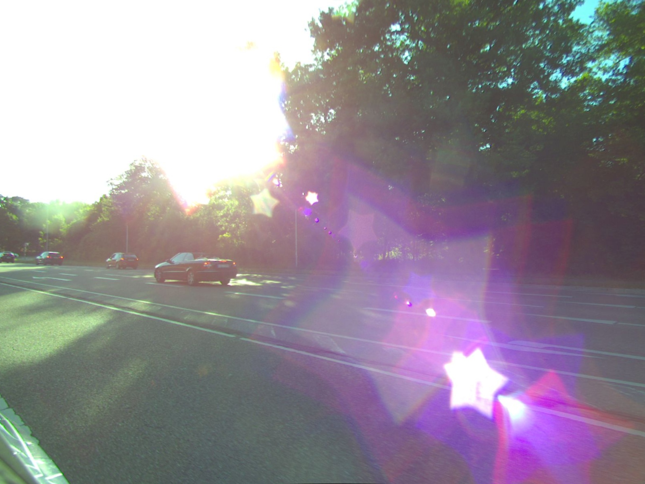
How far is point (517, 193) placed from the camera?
17.0m

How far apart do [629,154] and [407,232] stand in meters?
22.9

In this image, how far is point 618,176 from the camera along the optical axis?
18023mm

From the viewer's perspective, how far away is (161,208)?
5674 centimetres

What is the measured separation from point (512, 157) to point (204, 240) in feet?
119

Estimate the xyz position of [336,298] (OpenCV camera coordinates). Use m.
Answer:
(0.42, 1.63, 11.96)

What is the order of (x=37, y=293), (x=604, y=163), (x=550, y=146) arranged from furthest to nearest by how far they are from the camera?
(x=550, y=146) → (x=604, y=163) → (x=37, y=293)

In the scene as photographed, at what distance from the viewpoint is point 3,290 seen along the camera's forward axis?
1575 centimetres

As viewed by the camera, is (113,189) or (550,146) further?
(113,189)

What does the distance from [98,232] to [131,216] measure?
11.6m

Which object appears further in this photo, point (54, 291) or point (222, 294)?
point (54, 291)

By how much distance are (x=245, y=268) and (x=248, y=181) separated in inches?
785

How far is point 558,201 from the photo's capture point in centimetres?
2154

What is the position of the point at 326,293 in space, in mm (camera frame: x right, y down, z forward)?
(146, 1666, 13314)

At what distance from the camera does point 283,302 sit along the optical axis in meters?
10.9

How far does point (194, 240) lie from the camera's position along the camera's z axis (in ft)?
148

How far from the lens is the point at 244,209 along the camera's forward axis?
114 feet

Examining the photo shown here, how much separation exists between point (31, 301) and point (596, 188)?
22314 mm

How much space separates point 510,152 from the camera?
14.9 metres

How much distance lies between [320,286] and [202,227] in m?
32.5

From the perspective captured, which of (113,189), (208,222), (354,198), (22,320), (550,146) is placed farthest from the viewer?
(113,189)

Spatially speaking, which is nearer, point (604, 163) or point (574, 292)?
point (574, 292)

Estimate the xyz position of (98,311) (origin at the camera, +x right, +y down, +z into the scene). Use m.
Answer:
(-5.29, 1.59, 9.76)
